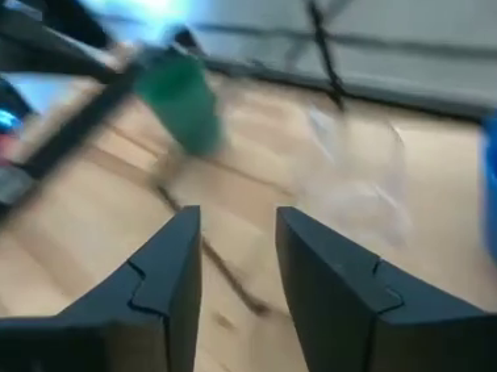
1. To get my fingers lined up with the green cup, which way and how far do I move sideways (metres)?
0.051 to the left
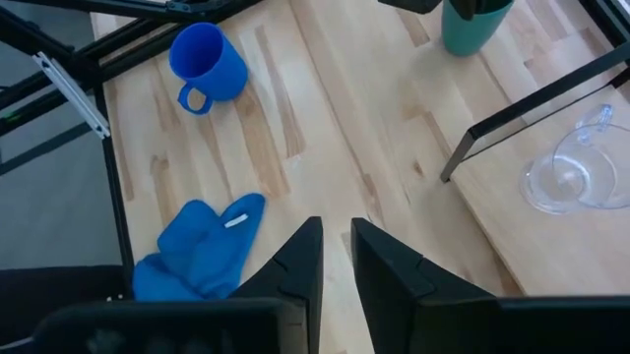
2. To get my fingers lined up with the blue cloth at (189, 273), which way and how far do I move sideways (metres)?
0.184 to the left
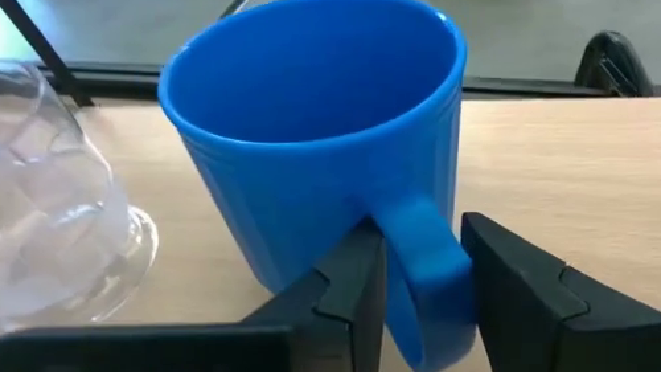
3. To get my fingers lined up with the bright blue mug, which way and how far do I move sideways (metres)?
0.043 to the left
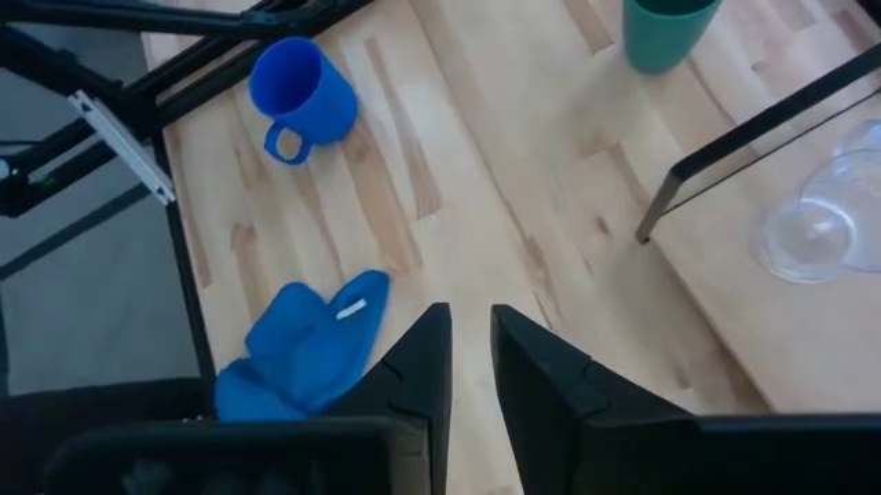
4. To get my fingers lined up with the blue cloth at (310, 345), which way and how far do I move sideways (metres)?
0.142 to the left
